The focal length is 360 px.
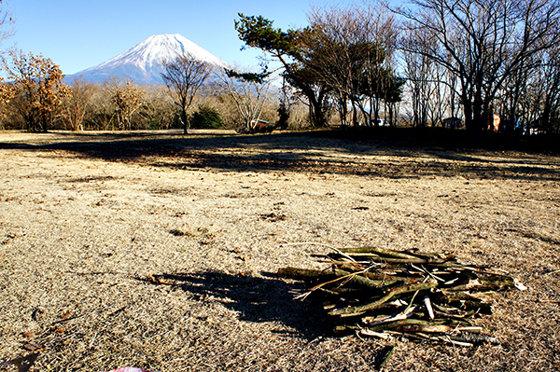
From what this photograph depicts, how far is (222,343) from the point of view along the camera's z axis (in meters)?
2.12

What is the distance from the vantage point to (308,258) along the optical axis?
3.35 metres

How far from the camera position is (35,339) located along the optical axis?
212 centimetres

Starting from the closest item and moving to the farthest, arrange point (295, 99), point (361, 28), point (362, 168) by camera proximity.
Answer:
point (362, 168) → point (361, 28) → point (295, 99)

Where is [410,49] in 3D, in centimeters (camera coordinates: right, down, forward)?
(597, -625, 1638)

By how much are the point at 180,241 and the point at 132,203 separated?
81.5 inches

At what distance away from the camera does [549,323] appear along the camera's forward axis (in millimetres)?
2262

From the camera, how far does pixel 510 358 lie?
6.36 feet

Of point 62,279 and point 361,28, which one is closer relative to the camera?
point 62,279

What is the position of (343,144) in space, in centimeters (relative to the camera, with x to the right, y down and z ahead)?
(279, -179, 1559)

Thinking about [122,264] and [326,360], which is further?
[122,264]

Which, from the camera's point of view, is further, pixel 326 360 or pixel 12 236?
pixel 12 236

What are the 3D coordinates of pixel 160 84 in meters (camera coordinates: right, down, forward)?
(-14.97, -12.70, 44.59)

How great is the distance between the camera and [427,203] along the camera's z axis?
5645 mm

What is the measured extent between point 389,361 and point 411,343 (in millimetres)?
215

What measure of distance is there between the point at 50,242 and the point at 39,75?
25022 mm

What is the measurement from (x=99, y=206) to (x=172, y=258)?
2.54m

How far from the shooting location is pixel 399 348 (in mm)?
2027

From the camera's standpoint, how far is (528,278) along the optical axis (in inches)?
114

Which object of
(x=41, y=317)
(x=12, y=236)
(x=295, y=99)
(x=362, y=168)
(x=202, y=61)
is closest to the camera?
(x=41, y=317)

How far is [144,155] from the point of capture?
12383 mm

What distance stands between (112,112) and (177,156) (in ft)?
81.7

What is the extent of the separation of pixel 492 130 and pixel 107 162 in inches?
790
